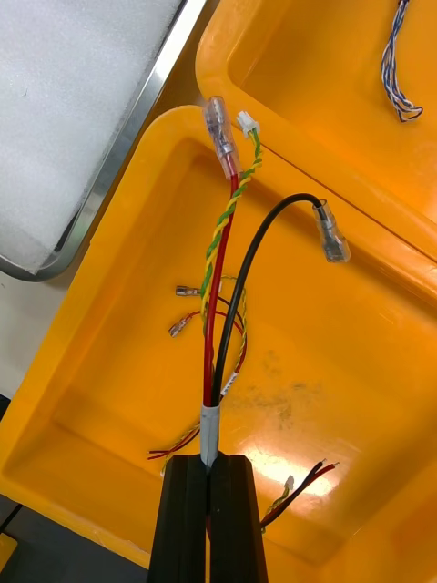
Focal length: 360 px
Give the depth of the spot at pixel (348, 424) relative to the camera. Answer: About 30.0 cm.
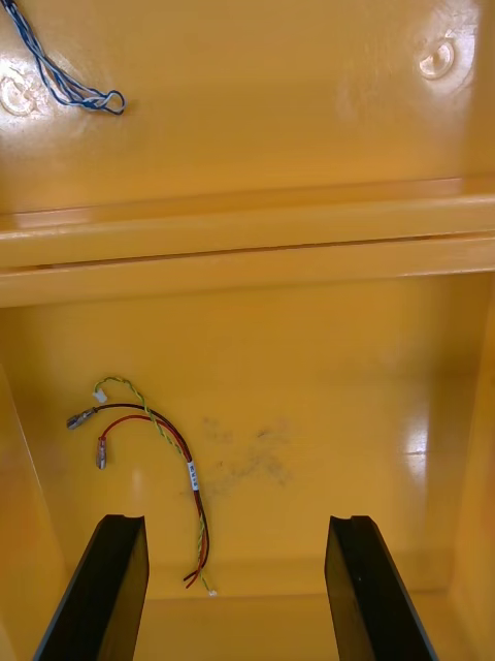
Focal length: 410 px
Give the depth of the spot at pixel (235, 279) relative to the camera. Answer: About 16.9 cm.
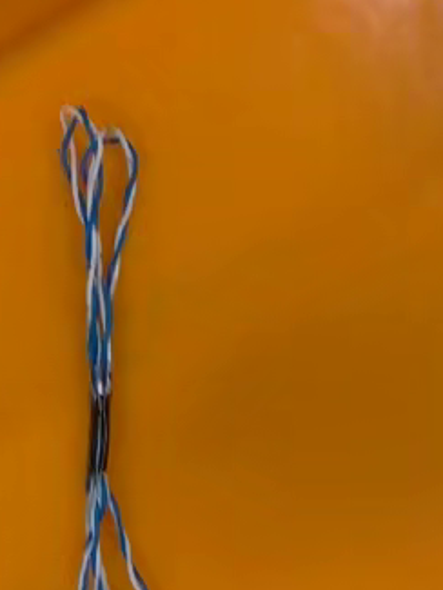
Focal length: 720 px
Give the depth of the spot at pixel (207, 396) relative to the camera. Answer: About 16.2 cm.
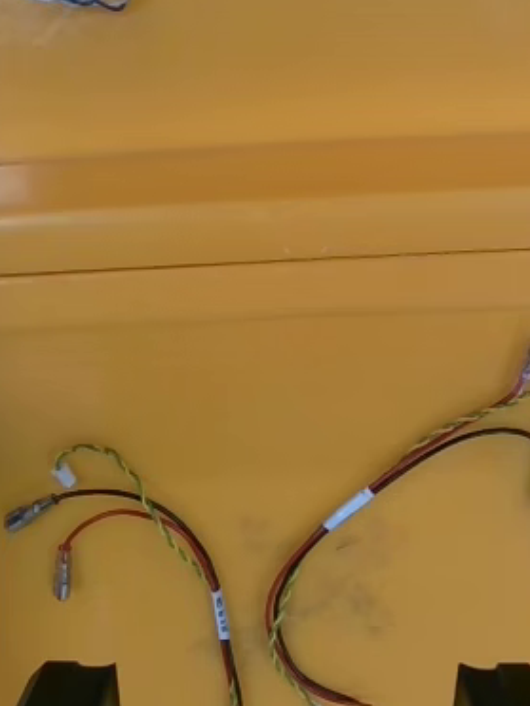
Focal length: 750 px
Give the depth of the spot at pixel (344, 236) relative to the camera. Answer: About 17.9 cm.
